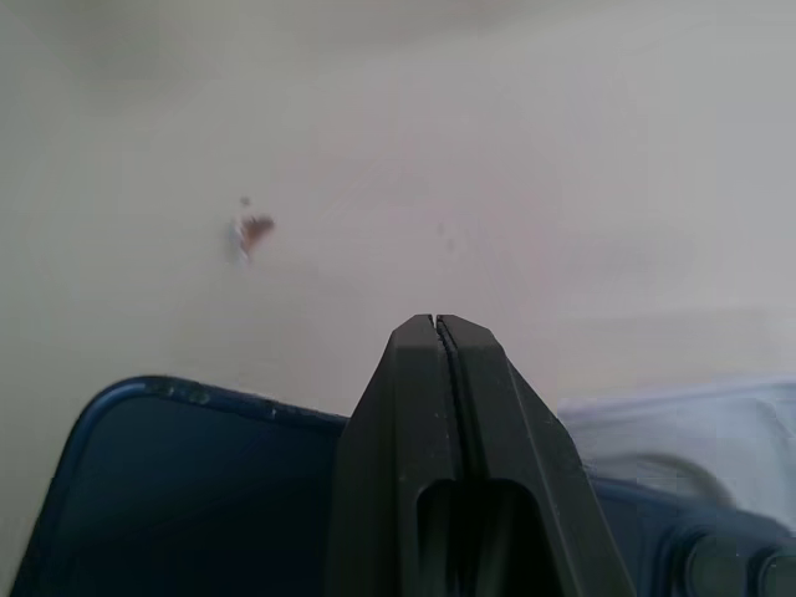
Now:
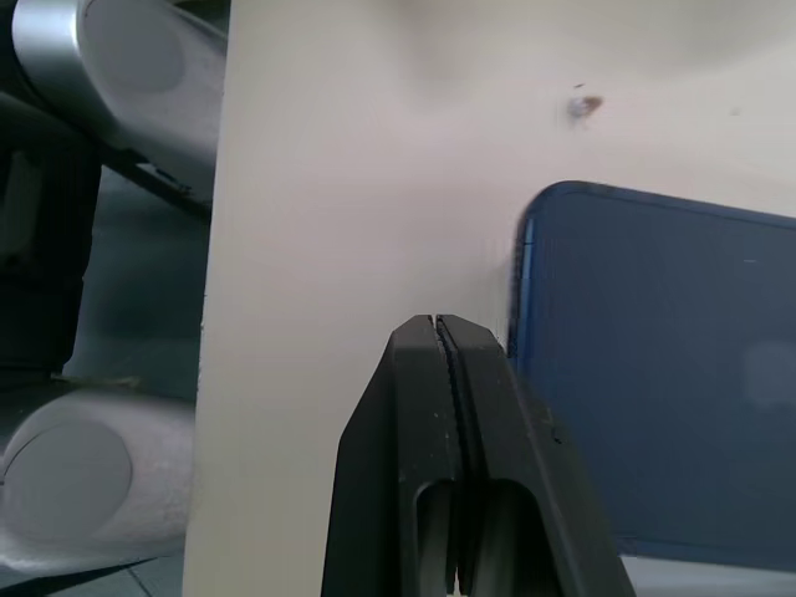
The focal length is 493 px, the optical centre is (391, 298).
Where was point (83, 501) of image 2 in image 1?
out of view
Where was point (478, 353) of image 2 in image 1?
on the gripper
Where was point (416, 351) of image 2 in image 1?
on the gripper
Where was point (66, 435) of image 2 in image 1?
out of view
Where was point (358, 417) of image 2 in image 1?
on the gripper
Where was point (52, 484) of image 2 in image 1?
out of view
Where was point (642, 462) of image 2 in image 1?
out of view
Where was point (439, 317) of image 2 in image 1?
on the gripper
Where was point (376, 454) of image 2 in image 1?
on the gripper
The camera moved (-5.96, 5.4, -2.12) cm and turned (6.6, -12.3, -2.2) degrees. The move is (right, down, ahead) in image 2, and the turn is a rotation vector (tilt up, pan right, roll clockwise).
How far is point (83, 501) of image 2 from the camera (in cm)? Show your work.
In image 1: out of view, so can't triangulate
Depth ≈ 25.4 cm
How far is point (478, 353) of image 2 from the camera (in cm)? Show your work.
In image 1: it moves with the camera, so can't triangulate
Depth ≈ 7.3 cm
